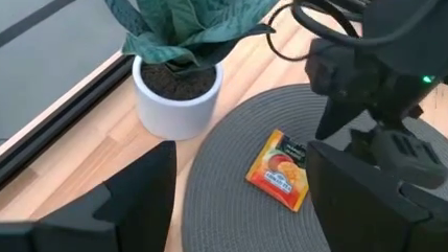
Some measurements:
Along its own axes, the gripper should go toward the sachet by 2 in right and 6 in down.
To be level with the sachet, the gripper must still advance 9 in.
